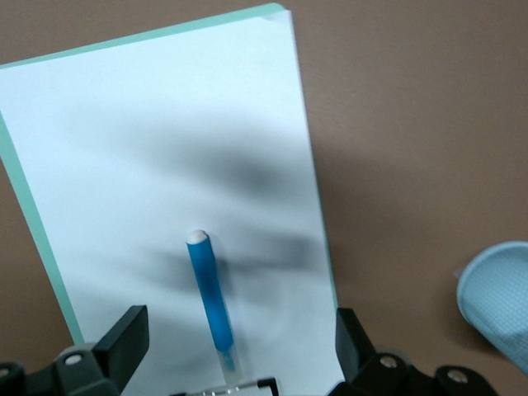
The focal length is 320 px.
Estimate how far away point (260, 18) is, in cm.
21.0
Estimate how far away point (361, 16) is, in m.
0.211
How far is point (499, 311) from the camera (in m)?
0.254
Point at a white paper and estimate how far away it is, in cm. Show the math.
Pixel: (166, 149)
Endpoints: (35, 243), (318, 196)
Apparent size = sqrt((318 - 35)**2 + (243 - 196)**2) = 287 px
True size ~ 22.2 cm
Distance from the camera = focal length * true size / apparent size = 320 * 22.2 / 287 = 24.8 cm
